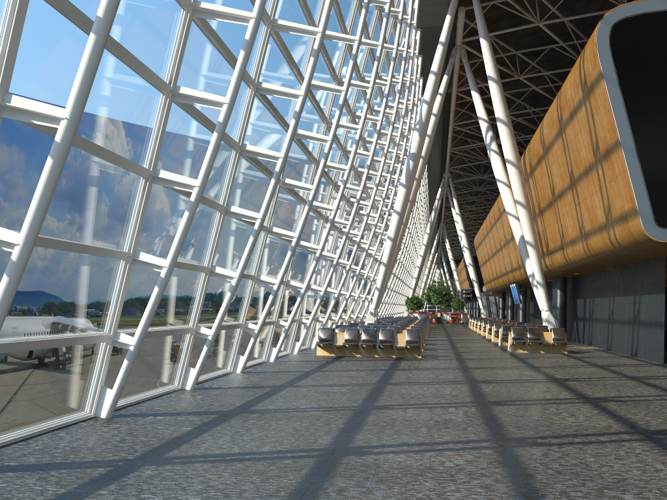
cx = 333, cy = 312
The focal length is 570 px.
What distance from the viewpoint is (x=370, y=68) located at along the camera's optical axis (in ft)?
62.8

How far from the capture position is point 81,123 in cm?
612

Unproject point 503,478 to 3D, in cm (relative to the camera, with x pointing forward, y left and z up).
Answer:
(514, -152, -149)

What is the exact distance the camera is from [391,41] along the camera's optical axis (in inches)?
844

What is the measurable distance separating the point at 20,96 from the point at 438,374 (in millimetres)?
10151

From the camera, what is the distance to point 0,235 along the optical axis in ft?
16.2

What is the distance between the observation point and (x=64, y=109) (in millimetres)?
4833

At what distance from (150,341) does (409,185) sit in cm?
1712

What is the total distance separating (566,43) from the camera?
1332 inches

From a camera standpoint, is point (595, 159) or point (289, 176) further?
point (595, 159)

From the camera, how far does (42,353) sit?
21.3 ft

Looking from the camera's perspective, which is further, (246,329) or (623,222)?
(623,222)

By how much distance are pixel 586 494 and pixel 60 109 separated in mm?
5421

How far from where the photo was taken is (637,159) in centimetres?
1296

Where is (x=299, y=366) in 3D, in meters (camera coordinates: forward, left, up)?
(14.65, 0.86, -1.38)

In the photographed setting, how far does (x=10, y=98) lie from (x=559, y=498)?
567 cm

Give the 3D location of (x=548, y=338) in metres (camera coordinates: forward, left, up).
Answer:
(20.02, -7.48, -0.90)

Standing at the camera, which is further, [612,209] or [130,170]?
[612,209]

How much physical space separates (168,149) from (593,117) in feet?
36.3

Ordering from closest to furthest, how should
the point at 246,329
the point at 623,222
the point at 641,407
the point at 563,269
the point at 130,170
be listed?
1. the point at 130,170
2. the point at 641,407
3. the point at 246,329
4. the point at 623,222
5. the point at 563,269

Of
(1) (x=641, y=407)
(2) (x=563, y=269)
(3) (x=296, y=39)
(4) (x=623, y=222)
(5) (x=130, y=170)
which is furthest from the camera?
(2) (x=563, y=269)

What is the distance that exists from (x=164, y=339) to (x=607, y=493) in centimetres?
697

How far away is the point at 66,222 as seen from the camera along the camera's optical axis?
6.31 m
